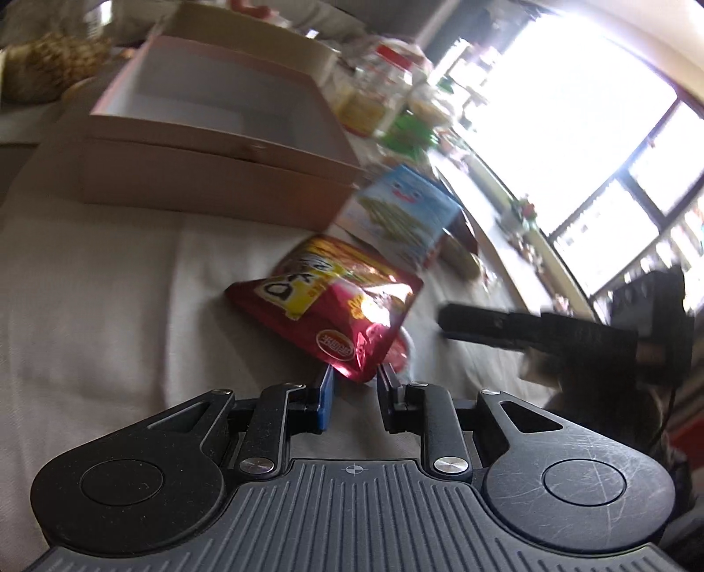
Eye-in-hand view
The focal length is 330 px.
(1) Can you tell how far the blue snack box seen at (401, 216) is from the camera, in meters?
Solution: 0.294 meters
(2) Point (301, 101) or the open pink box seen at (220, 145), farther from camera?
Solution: point (301, 101)
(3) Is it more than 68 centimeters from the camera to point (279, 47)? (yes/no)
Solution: no
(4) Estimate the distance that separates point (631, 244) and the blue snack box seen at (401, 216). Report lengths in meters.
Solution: 2.746 meters
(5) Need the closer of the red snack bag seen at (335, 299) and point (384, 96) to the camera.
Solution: the red snack bag seen at (335, 299)
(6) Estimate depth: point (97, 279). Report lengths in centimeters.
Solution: 12.6 centimeters
